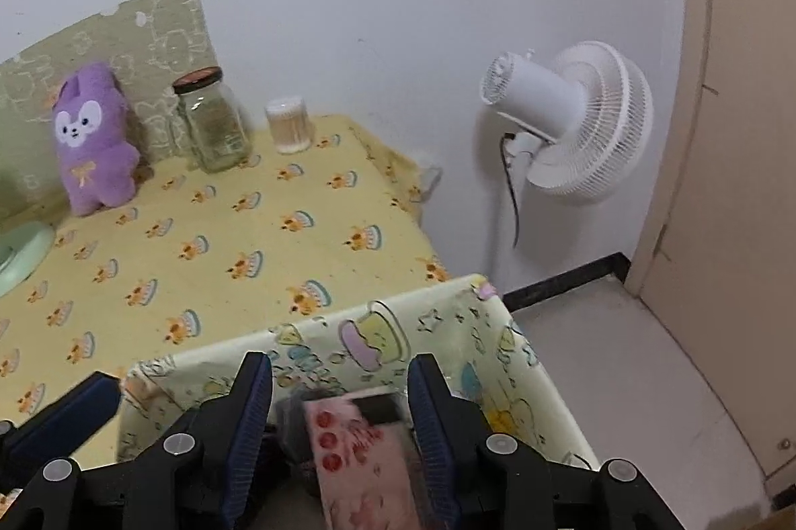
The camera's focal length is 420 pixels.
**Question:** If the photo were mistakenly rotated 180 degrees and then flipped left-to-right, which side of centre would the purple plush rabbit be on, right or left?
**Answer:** Left

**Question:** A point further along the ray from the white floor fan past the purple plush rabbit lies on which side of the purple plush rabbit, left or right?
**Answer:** Left

